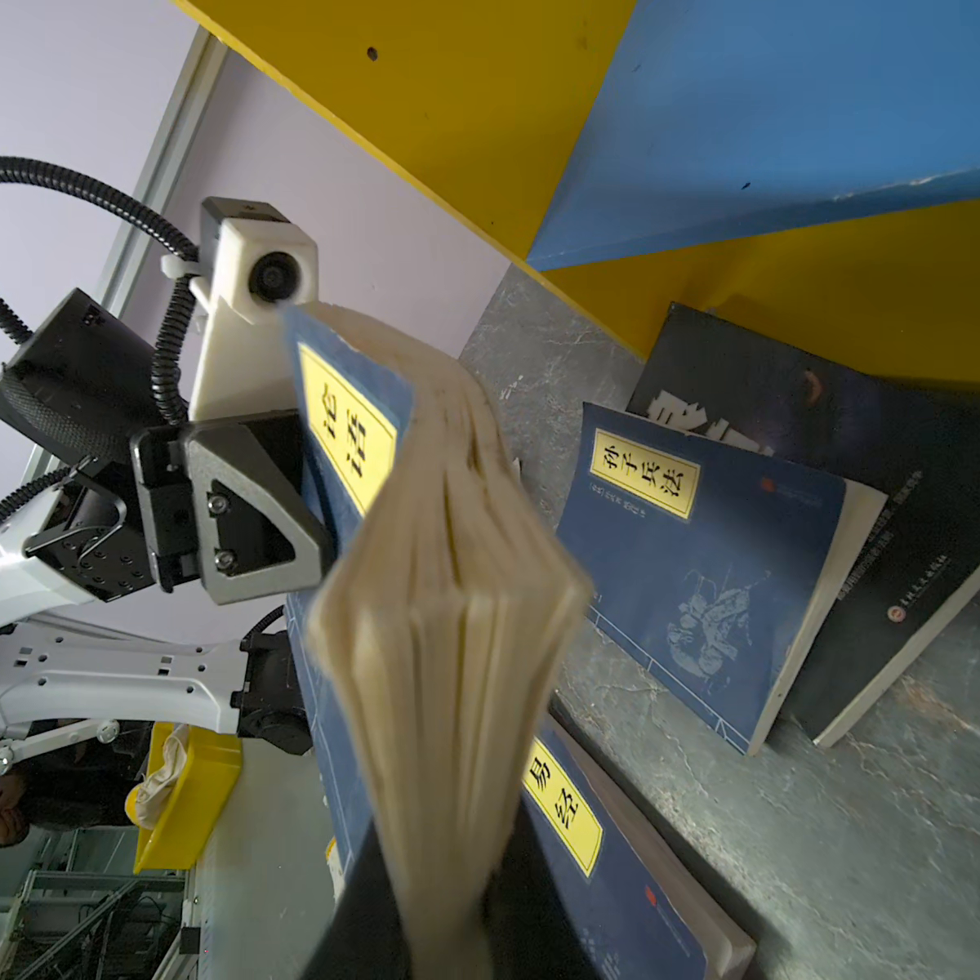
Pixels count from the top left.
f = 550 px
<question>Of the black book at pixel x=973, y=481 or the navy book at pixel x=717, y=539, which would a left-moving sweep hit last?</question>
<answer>the navy book</answer>
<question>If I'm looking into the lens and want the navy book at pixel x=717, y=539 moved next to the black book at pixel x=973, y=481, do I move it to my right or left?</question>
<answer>left</answer>
